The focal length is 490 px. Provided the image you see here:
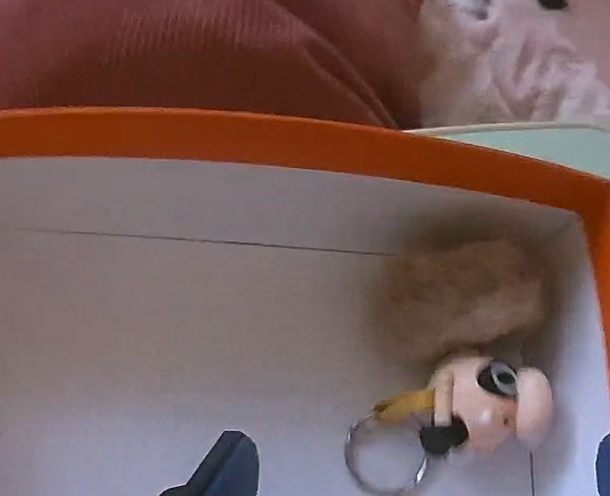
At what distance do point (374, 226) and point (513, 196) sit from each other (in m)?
0.044

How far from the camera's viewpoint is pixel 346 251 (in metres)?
0.168

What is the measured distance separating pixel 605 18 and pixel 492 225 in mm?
609

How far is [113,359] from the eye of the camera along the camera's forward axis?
15.0 cm

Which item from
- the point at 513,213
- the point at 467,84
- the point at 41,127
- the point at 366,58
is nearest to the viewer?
the point at 41,127

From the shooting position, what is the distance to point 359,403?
0.151 metres

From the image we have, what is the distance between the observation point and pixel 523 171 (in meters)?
0.122

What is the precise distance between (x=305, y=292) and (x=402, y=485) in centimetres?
7.0

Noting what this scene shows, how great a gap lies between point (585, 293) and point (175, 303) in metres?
0.129

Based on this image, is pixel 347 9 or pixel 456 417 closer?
pixel 456 417

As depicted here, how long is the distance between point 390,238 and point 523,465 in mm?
91

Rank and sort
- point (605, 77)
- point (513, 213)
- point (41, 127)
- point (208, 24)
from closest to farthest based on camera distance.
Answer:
point (41, 127), point (513, 213), point (208, 24), point (605, 77)

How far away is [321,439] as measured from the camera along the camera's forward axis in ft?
0.479

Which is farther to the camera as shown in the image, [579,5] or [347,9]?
[579,5]

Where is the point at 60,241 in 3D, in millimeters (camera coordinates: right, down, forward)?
(-88, -5, 161)

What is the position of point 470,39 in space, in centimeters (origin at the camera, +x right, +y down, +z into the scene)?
(11.9, -16.6, 34.6)

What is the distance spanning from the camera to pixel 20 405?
143mm

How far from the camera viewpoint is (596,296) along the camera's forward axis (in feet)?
0.408

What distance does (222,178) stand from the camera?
13.5 centimetres

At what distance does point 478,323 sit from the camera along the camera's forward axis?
14.2 cm

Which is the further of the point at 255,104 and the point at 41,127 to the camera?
the point at 255,104

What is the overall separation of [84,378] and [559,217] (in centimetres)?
16.0

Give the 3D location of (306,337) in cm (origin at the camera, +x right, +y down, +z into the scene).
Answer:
(0.0, 2.9, 15.7)
